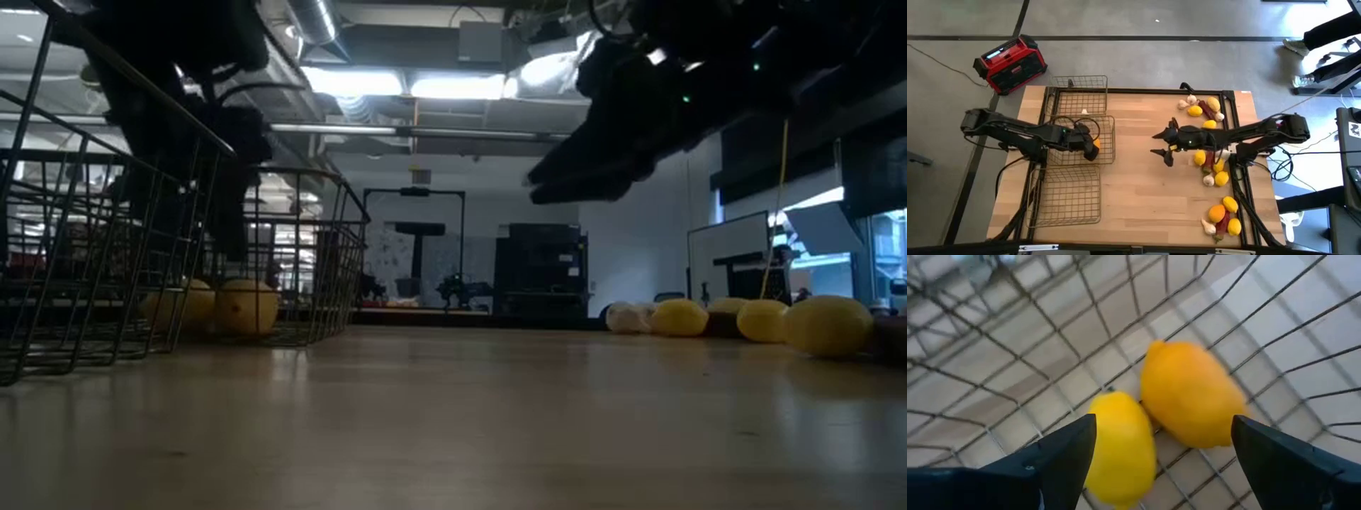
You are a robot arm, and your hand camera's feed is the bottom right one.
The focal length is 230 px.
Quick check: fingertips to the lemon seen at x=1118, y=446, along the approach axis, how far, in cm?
1.8 centimetres

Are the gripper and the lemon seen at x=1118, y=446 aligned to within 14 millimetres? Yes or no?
No

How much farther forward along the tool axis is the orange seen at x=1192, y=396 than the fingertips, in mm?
23 millimetres

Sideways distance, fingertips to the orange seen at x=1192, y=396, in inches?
Right: 0.8 inches

